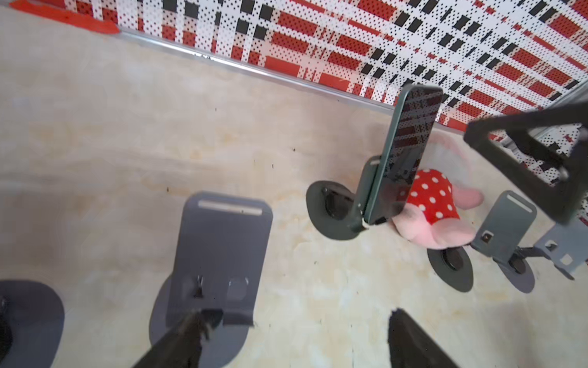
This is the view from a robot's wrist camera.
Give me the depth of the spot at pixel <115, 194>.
about 255 millimeters
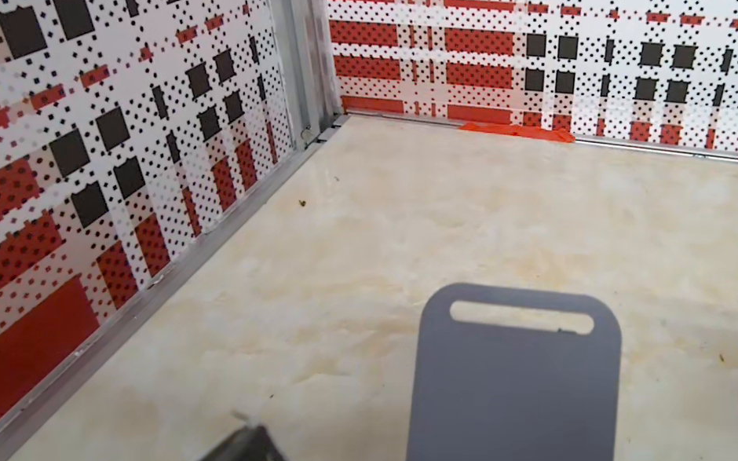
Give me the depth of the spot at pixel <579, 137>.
about 504 millimeters
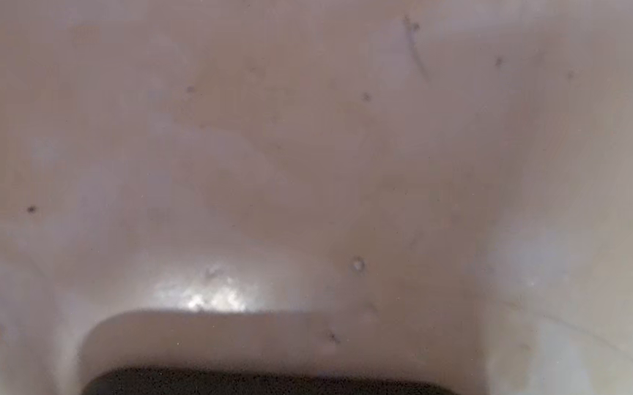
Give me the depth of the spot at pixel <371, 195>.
about 76 millimeters
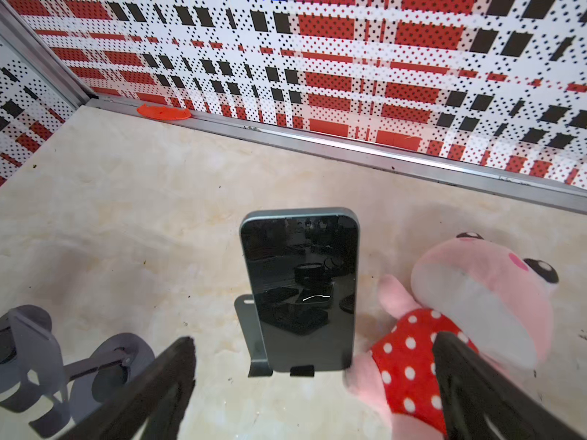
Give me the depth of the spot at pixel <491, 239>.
about 275 millimeters
